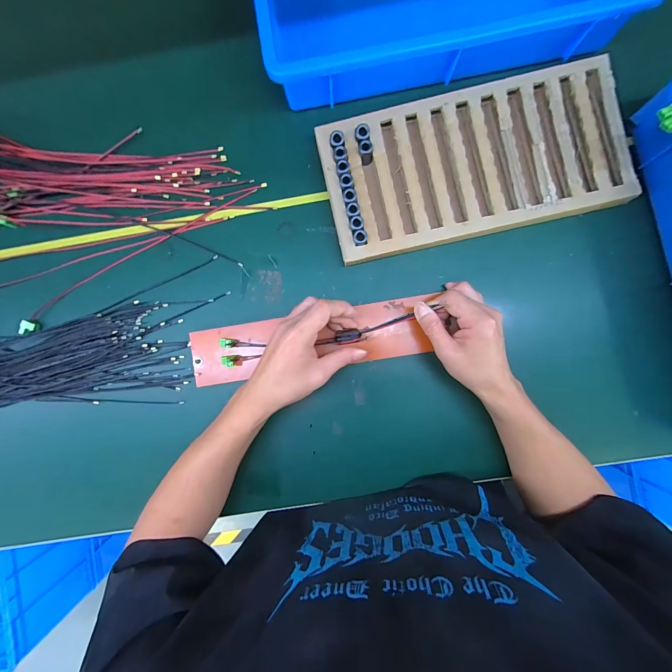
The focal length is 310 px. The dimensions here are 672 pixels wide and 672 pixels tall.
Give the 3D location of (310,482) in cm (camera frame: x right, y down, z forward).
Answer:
(-3.4, 19.2, 40.6)

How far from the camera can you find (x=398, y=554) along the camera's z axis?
27.3cm

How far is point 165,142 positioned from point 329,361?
14.80 inches

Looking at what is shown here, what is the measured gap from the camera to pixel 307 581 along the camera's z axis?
10.09 inches

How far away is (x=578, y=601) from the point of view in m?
0.217

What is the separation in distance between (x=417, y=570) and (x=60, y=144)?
0.663 meters

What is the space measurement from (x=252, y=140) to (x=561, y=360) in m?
0.510

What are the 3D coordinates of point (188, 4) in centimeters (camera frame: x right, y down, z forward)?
(-21.2, -47.7, 44.6)

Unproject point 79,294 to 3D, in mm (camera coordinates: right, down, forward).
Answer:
(-343, -56, 414)

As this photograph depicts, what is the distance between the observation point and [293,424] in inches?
15.58

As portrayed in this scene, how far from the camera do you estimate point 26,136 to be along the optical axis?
426mm

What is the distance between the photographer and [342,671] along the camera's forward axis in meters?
0.186

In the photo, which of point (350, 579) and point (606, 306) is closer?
point (350, 579)

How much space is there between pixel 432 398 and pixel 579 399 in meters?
0.203

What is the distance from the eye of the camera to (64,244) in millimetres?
417

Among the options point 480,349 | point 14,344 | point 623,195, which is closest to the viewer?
point 480,349

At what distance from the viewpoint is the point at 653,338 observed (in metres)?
0.379

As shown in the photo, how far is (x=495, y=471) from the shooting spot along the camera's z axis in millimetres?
380

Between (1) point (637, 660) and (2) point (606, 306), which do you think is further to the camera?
(2) point (606, 306)

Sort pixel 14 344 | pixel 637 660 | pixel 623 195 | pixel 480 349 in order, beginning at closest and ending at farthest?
pixel 637 660 → pixel 480 349 → pixel 623 195 → pixel 14 344

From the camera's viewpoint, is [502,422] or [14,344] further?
[14,344]

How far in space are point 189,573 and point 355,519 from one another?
6.67 inches

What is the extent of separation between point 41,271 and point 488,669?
23.78 inches
